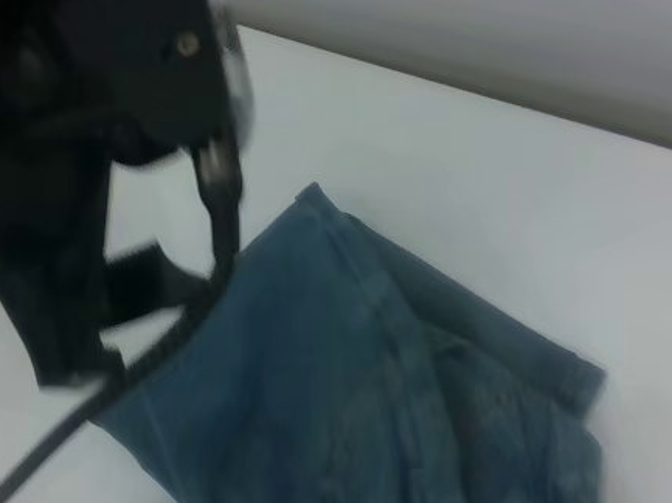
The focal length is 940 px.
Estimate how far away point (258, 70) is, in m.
0.74
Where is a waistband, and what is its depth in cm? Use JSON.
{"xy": [502, 334], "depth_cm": 56.1}
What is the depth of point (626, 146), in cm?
59.5
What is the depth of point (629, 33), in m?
0.59
